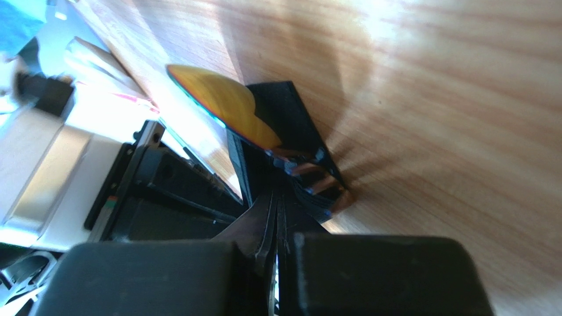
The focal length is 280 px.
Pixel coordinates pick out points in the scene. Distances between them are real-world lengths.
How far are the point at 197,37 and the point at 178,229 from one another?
0.103m

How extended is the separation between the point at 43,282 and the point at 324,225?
23.0cm

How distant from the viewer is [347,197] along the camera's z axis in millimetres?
96

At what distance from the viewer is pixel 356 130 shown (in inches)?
2.64

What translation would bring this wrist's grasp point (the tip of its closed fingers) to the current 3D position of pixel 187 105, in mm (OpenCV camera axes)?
(-81, -64, 107)

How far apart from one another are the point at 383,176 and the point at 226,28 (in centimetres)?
6.2

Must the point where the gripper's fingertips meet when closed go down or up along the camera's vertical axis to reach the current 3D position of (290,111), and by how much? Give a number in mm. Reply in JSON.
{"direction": "up", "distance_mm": 31}

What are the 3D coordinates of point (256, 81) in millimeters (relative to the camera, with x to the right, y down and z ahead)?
(-7, -25, 94)

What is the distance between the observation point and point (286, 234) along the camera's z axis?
3.17 inches

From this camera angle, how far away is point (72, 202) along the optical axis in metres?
0.133

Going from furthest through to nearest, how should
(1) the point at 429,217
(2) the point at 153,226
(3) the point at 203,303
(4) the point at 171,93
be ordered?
(4) the point at 171,93 → (2) the point at 153,226 → (1) the point at 429,217 → (3) the point at 203,303

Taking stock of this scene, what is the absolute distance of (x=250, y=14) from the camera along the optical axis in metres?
0.069

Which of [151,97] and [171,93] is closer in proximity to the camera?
[171,93]

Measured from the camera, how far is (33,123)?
0.098 m

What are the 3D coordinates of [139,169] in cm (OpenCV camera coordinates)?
(-7.2, 0.7, 14.8)

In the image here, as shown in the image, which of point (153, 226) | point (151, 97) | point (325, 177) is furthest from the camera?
point (151, 97)

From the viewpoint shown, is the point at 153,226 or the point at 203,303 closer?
the point at 203,303

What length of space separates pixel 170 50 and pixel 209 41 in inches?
2.66

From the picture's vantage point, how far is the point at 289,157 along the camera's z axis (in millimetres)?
94

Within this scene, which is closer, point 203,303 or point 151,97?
point 203,303

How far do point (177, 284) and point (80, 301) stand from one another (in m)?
0.010

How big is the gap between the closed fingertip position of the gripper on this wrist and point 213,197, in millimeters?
47

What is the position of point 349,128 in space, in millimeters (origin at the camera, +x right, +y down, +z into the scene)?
(18, -7, 69)

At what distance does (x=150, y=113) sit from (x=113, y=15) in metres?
0.369

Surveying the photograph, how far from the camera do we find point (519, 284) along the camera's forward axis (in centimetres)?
5.8

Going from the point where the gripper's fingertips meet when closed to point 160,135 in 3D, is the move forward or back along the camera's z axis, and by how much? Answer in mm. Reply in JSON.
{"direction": "forward", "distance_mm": 22}

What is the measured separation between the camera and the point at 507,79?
1.35 inches
